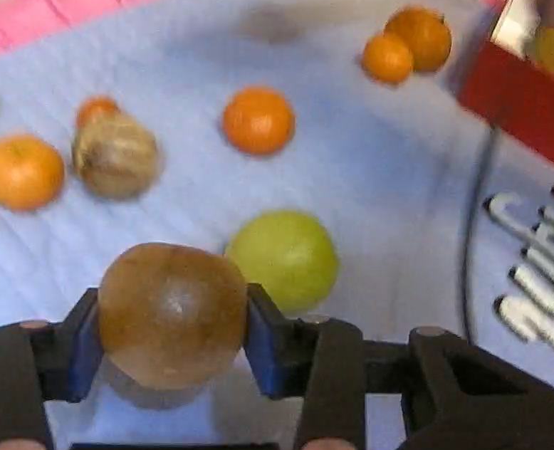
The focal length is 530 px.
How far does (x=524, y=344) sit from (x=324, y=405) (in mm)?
234

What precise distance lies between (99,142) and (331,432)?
0.675 ft

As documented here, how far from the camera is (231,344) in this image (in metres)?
0.133

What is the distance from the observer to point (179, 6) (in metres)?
0.396

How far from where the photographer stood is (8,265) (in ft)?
0.712

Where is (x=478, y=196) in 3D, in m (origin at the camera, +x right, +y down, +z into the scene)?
(0.134, -0.016, 0.334)

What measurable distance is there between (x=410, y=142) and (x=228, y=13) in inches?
7.10

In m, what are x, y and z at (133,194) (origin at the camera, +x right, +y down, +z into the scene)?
(-0.070, -0.015, 0.254)

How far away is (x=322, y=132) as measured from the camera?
0.338m

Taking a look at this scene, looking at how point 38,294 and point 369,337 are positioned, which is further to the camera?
point 369,337

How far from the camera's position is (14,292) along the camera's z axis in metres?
0.210

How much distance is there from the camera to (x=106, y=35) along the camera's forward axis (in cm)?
35.0

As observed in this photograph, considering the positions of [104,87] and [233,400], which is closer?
[233,400]

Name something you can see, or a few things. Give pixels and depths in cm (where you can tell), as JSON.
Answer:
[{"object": "thin cable", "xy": [474, 208]}, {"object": "pink cloth", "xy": [29, 16], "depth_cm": 34.2}, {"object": "brownish pale fruit", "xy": [116, 154], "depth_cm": 24.0}, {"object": "brown round fruit", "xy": [171, 307], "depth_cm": 12.4}]

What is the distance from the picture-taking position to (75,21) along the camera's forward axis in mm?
354

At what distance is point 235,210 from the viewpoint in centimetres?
27.7

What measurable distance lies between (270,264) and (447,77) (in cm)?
29.5

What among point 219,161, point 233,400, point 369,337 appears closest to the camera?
point 233,400
